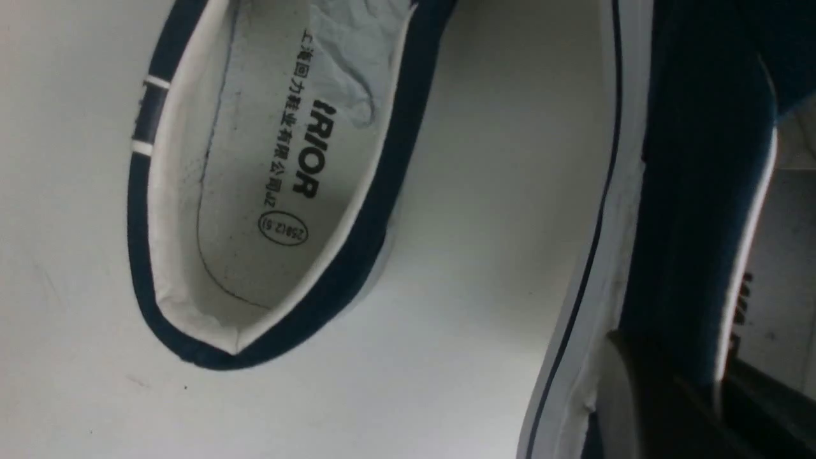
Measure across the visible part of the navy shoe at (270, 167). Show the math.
True span ≈ 7.1 cm
Endpoints: (135, 132), (395, 201)
Span in pixels = √((395 − 135)² + (201 − 132)²) = 269 px
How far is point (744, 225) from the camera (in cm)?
8.9
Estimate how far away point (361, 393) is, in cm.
22.0
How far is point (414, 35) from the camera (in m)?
0.147
